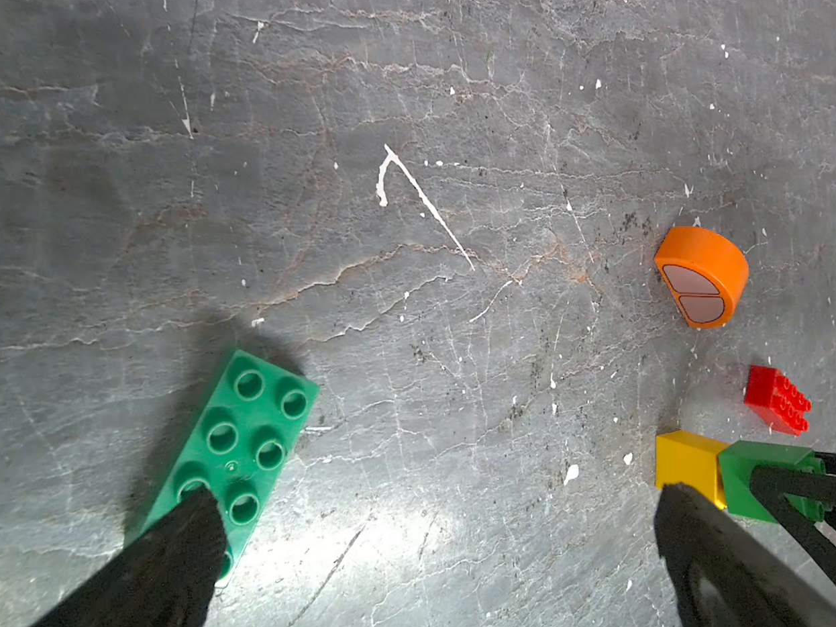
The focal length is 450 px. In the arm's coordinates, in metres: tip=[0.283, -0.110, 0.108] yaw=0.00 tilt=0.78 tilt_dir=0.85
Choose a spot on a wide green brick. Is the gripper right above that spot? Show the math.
Wide green brick: pixel (235, 443)
Going straight down, the gripper lands at: (309, 423)
Gap right in the image: about -0.029 m
Gap up in the image: about 0.003 m
Image right, in the arm's axes = (cos(yaw), sin(yaw)) = (cos(0.00), sin(0.00)) = (1.000, 0.000)
Image up, in the arm's axes = (-sin(yaw), cos(yaw)) = (0.000, 1.000)
Move = gap right * image right + gap up * image up = -0.029 * (1.000, 0.000) + 0.003 * (0.000, 1.000) = (-0.029, 0.003) m
New position = tip + move = (0.283, -0.110) + (-0.029, 0.003) = (0.254, -0.107) m
Length of the move = sqrt((-0.029)^2 + 0.003^2) = 0.029 m
Lined up (within 0.02 m)? 0.029 >= 0.02, so no
